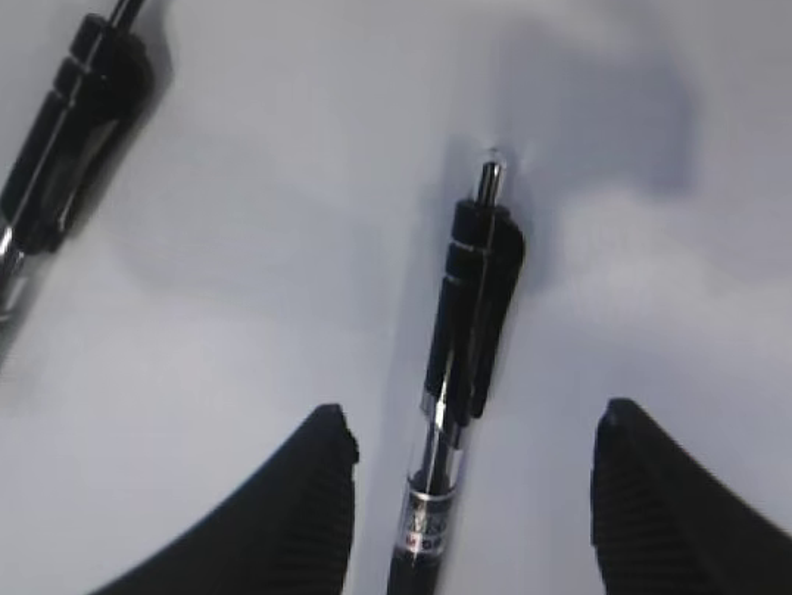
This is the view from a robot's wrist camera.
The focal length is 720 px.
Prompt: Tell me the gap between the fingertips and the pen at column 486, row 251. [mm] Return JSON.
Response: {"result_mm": 40}

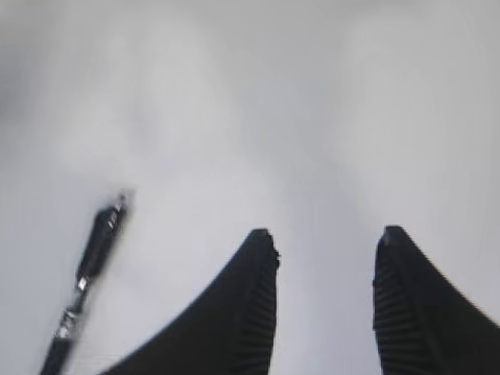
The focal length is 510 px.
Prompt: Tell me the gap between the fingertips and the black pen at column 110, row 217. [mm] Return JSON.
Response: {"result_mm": 215}

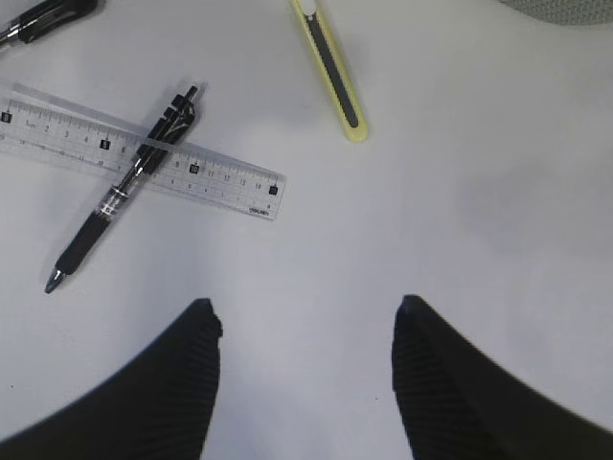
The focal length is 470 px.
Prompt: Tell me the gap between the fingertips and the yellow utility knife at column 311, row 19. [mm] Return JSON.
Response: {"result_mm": 213}

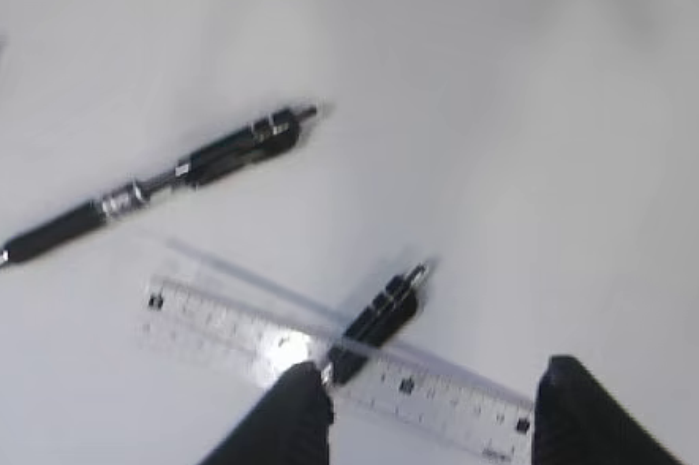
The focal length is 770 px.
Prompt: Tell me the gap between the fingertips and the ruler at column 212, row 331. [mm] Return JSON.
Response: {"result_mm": 193}

